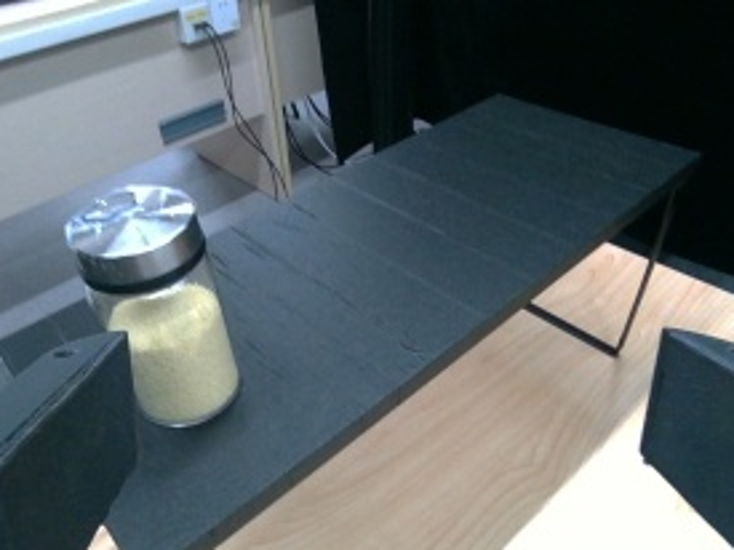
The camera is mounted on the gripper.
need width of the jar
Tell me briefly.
The jar is roughly 4.5 centimeters across.

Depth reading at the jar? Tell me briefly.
The estimated depth of the jar from the camera is 21.4 centimeters.

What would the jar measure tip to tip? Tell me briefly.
Along its longest axis, the jar measures 10.4 centimeters.

